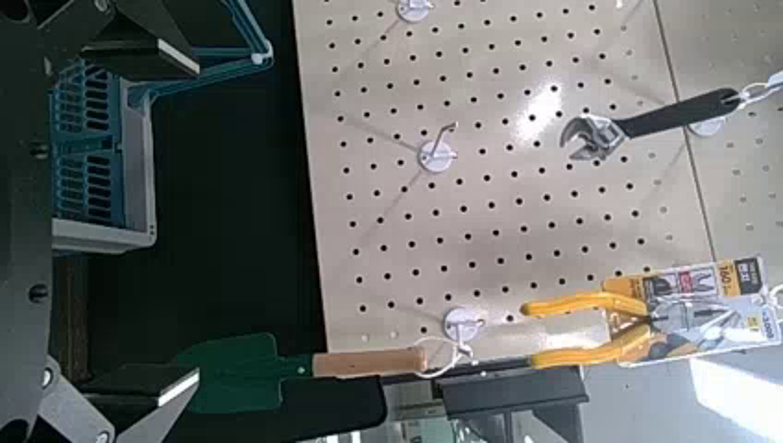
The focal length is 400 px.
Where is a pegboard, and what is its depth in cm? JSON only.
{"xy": [495, 235], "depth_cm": 41.0}
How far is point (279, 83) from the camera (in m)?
0.46
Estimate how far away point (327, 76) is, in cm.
44.0
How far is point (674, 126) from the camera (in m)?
0.33
